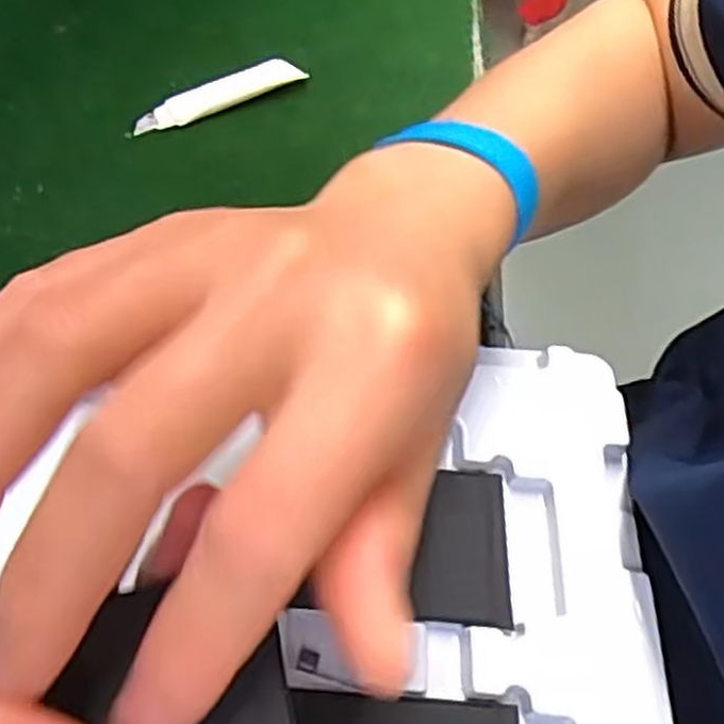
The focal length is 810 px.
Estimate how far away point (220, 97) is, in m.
0.407
